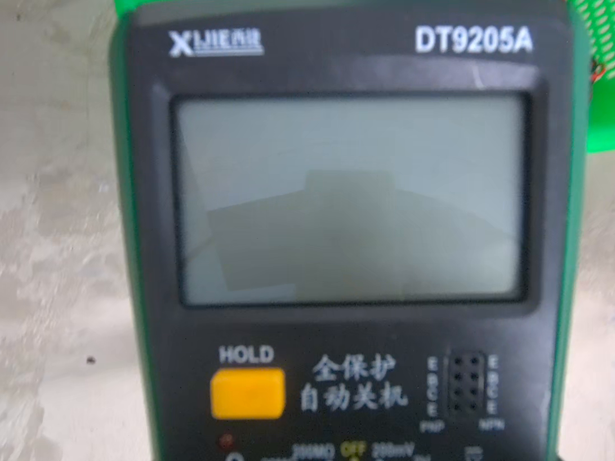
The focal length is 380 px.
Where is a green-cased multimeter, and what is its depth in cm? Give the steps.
Pixel: (352, 134)
Endpoints: (133, 291), (571, 291)
Span in pixels = 571 − 133 = 438 px
Physical span ≈ 7.8 cm
Depth = focal length × physical span / span in pixels = 380 × 7.8 / 438 = 6.8 cm
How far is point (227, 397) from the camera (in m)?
0.066
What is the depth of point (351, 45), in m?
0.062
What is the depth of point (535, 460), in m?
0.070
